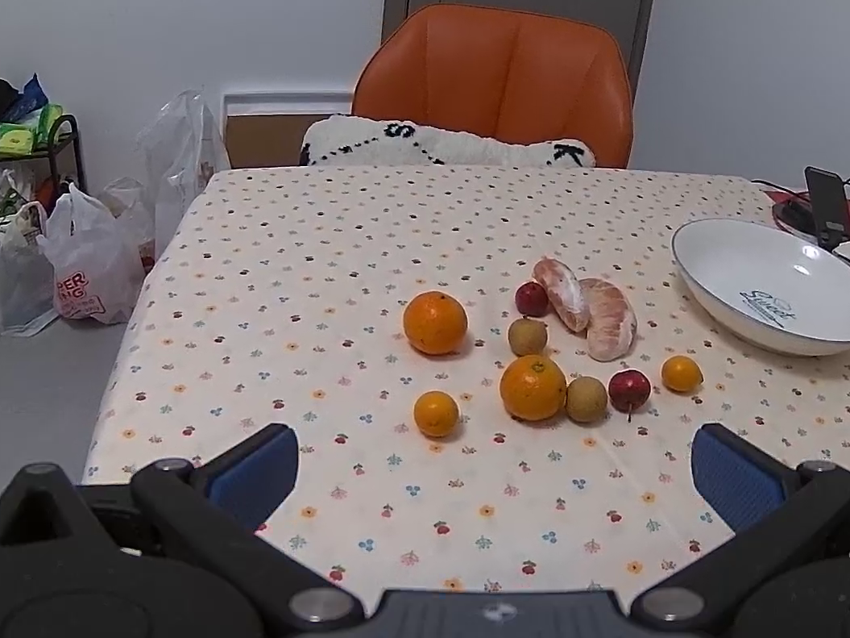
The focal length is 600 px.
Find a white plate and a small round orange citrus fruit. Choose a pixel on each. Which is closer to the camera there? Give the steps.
White plate: pixel (774, 288), depth ≈ 52.5 cm
Small round orange citrus fruit: pixel (433, 320), depth ≈ 37.7 cm
Depths: 37.7 < 52.5
Answer: small round orange citrus fruit
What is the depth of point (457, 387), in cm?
36.7
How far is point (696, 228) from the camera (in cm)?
53.7
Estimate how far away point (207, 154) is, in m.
1.536
